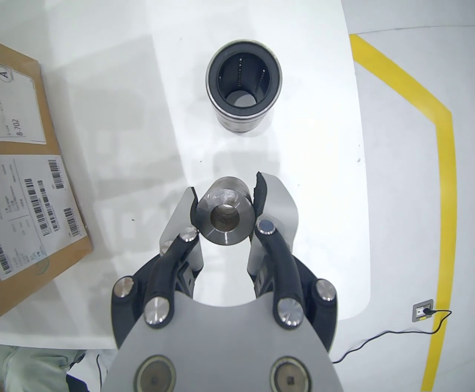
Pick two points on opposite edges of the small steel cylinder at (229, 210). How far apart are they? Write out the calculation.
True size ~ 3.4 cm
Endpoints: (196, 212), (253, 209)
Size in the image = sqrt((253 - 196)**2 + (212 - 209)**2) = 57 px
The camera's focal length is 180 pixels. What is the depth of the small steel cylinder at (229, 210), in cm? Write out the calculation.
Depth = focal length * true size / size in the image = 180 * 3.4 / 57 = 10.7 cm
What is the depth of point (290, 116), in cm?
18.4
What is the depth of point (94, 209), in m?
0.208
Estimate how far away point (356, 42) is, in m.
0.675
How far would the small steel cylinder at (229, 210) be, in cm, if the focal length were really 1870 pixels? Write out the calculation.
Depth = focal length * true size / size in the image = 1870 * 3.4 / 57 = 111.5 cm
